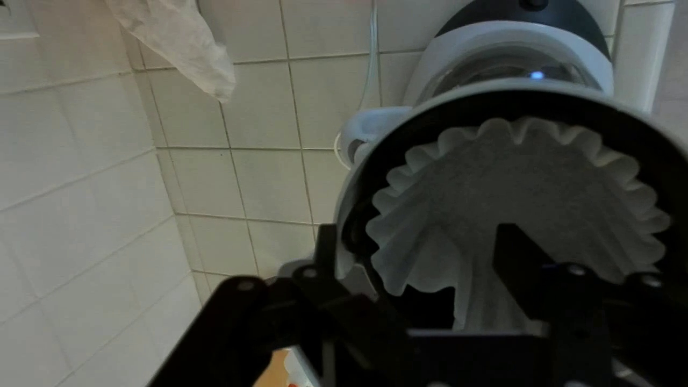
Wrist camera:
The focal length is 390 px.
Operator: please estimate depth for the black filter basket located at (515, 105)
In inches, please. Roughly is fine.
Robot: 6in.
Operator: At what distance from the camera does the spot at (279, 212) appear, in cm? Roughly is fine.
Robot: 57cm.
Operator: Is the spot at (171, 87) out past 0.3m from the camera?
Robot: Yes.
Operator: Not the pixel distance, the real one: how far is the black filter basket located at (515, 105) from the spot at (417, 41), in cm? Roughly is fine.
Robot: 30cm.
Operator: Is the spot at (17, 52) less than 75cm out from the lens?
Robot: Yes.
